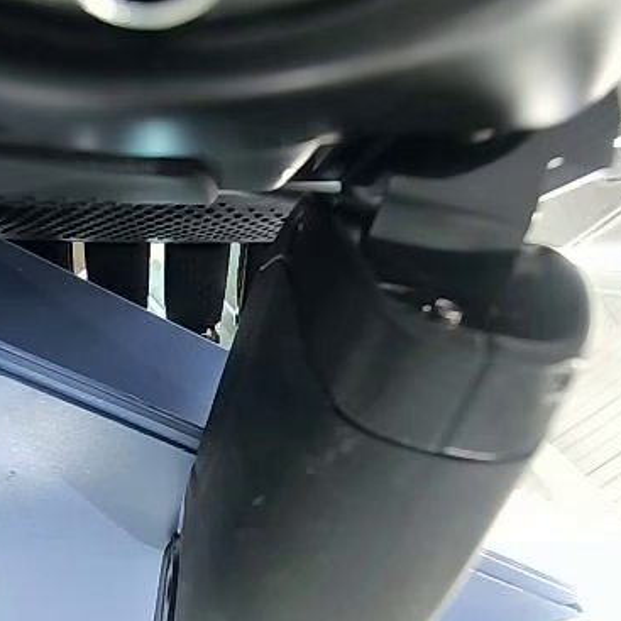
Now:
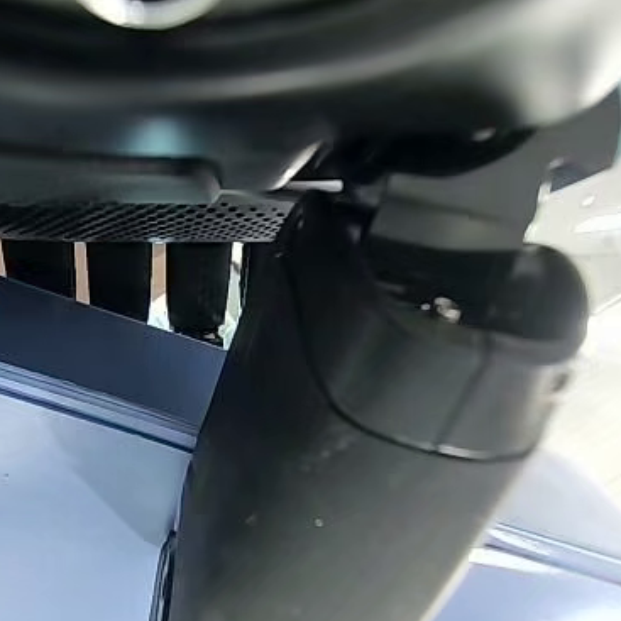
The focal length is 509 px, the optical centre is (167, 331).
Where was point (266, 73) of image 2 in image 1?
on the gripper
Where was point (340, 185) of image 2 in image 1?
on the gripper
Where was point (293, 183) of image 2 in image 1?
on the gripper
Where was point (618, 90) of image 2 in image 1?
on the gripper
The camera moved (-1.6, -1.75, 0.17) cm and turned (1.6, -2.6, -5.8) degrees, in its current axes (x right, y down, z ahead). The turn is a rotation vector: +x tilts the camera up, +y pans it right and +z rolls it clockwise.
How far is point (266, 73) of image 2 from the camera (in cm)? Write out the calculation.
Same point in image 1: it moves with the camera, so can't triangulate
Estimated depth ≈ 5.1 cm
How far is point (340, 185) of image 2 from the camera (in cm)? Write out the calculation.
Same point in image 1: it moves with the camera, so can't triangulate
Estimated depth ≈ 6.5 cm
